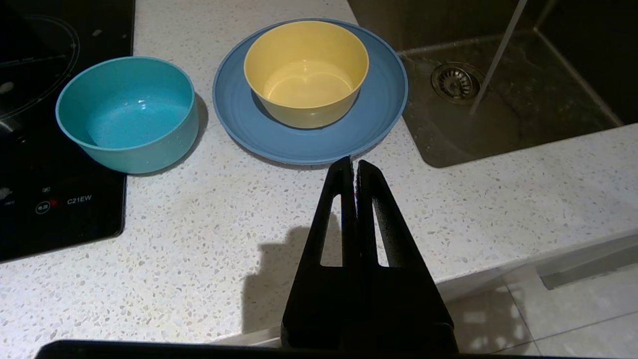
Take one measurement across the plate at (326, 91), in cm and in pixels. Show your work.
Actual span ~ 20.1 cm
Endpoints: (213, 91), (407, 91)
Span in the image = 407 - 213 = 194 px
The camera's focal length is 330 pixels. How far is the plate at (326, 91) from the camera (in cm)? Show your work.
Distance = focal length * actual span / span in the image = 330 * 20.1 / 194 = 34.2 cm
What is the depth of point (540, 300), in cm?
96.7
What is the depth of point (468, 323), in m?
0.941
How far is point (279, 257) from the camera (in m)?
0.286
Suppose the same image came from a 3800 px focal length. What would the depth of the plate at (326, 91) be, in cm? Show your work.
Distance = focal length * actual span / span in the image = 3800 * 20.1 / 194 = 393.7 cm
